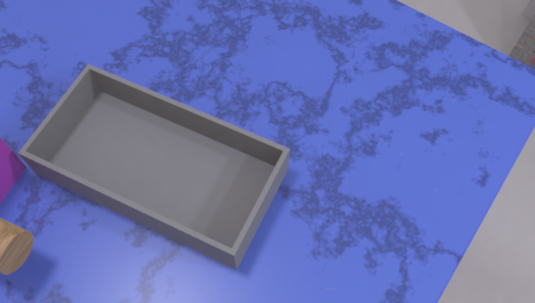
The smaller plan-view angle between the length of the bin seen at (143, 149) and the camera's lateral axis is 26 degrees.
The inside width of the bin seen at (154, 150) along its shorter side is 9.2 cm.
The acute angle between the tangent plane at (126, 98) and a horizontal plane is 90 degrees.
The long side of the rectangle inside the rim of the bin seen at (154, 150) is 19.1 cm.
